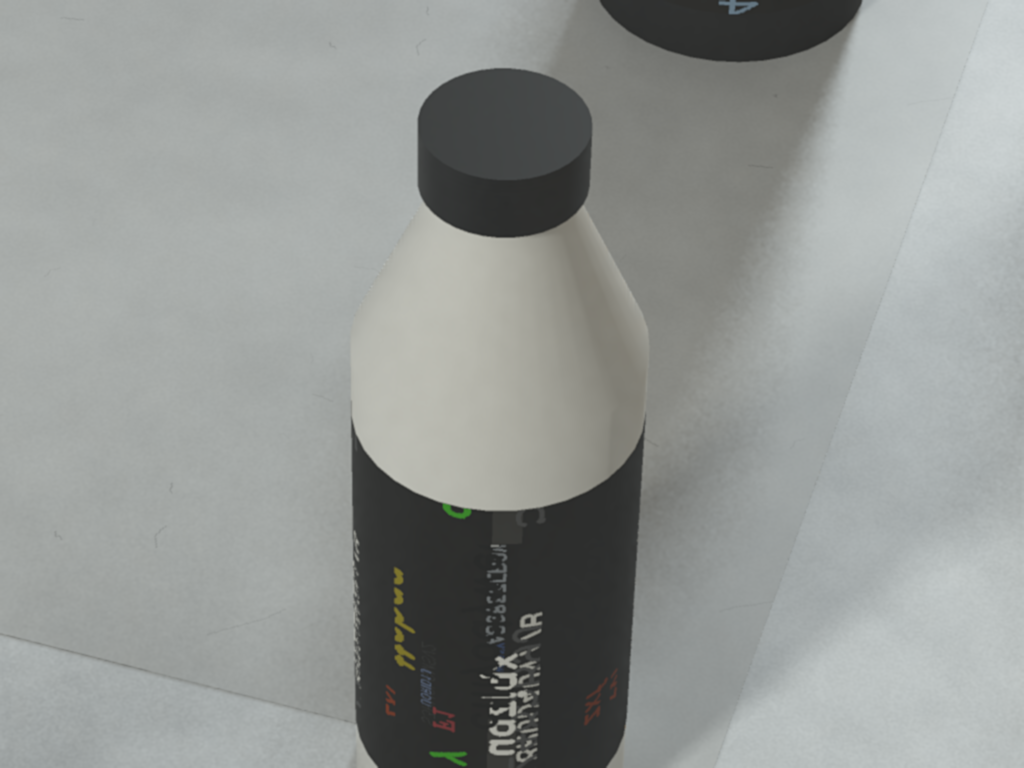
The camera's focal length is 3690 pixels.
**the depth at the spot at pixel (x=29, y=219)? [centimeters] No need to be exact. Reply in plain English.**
The spot at pixel (x=29, y=219) lies at roughly 86 centimeters from the camera.

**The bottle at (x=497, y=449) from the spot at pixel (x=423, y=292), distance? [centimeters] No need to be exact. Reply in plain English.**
The 3D distance between the bottle at (x=497, y=449) and the spot at pixel (x=423, y=292) comes to 3 centimeters.

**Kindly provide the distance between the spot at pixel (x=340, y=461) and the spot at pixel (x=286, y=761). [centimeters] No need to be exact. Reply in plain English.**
Straight-line distance, the spot at pixel (x=340, y=461) to the spot at pixel (x=286, y=761): 9 centimeters.

